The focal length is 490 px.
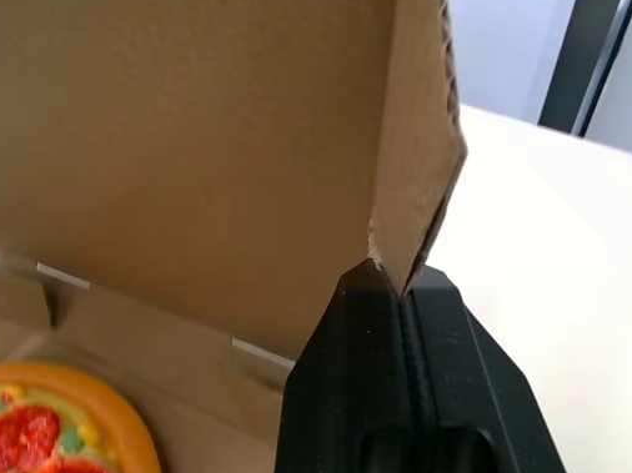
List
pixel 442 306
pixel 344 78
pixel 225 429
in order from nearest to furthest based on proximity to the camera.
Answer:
pixel 442 306
pixel 344 78
pixel 225 429

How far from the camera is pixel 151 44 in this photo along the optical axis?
0.116m

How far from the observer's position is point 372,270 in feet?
0.269

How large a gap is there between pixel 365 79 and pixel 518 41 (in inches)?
27.98

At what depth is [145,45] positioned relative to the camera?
0.117 meters

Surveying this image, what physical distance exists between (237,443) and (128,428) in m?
0.051

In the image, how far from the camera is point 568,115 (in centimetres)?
67.0

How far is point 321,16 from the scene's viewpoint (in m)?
0.091

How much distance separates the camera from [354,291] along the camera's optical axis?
0.246 feet

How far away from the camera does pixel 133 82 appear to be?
0.426 feet

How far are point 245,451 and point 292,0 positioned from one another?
8.30 inches

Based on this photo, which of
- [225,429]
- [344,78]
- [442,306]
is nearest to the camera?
[442,306]

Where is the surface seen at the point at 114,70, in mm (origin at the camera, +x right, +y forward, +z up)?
(-52, 129, 43)

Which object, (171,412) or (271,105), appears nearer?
(271,105)

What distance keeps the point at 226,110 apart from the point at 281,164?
0.019 meters

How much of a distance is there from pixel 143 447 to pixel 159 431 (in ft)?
0.067

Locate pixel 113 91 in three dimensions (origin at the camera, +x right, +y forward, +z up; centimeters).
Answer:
(-5.5, 13.6, 4.0)

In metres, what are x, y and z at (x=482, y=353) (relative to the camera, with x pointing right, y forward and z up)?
(0.023, 0.065, -0.016)

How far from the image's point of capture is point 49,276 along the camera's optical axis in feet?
0.880

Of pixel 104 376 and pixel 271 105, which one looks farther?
pixel 104 376

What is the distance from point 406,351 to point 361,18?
0.195ft

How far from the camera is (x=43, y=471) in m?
0.213

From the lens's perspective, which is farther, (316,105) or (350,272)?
(316,105)
